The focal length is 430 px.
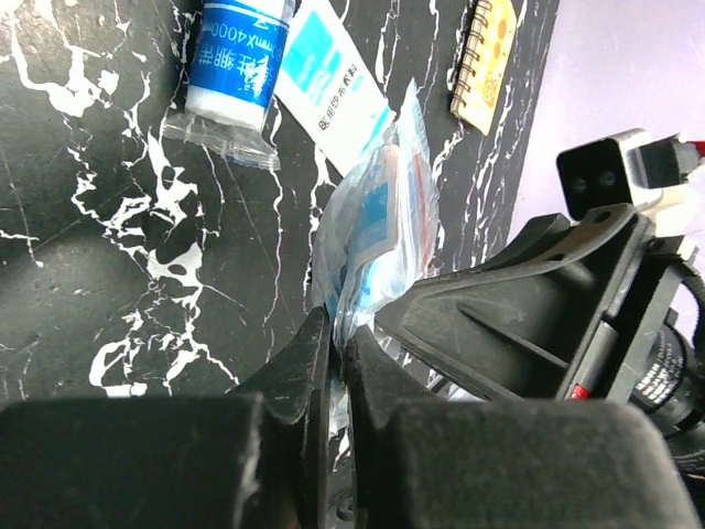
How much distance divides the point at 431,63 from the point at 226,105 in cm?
20.5

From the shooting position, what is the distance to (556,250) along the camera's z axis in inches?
7.41

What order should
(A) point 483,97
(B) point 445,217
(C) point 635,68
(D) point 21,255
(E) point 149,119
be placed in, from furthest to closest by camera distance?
(C) point 635,68 > (B) point 445,217 > (A) point 483,97 > (E) point 149,119 > (D) point 21,255

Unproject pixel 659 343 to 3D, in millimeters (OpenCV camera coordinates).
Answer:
(140, 34, 189)

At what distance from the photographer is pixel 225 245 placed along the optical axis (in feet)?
0.709

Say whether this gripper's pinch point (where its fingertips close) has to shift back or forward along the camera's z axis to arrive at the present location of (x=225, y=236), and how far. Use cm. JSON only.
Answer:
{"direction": "forward", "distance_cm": 6.5}

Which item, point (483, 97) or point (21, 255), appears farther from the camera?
point (483, 97)

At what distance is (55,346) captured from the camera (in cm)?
16.5

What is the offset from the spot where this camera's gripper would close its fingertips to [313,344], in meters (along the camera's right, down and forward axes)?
(-0.006, 0.001, -0.038)

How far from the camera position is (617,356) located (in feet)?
0.564

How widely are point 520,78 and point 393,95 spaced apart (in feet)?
0.823

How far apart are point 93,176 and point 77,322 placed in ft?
0.190

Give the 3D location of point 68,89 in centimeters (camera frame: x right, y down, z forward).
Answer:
(-9.3, -6.0, 14.4)

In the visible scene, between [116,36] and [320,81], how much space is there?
4.13 inches

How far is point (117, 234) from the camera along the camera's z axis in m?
0.172

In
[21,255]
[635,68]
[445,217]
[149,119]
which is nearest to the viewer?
[21,255]

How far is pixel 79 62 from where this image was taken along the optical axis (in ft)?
0.473

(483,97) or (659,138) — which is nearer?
(483,97)

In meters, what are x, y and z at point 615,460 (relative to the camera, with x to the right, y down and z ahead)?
(0.020, 0.014, 0.031)

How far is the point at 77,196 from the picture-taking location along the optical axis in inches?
6.15

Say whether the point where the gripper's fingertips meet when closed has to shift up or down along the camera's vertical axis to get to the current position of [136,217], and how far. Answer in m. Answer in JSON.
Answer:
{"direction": "up", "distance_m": 0.039}

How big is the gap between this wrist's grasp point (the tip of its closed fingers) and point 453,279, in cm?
5.5

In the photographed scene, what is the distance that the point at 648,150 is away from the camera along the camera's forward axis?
208 mm

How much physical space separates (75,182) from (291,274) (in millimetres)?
131

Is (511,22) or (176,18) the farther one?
(511,22)

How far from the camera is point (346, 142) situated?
0.859 feet

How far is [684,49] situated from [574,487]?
609 mm
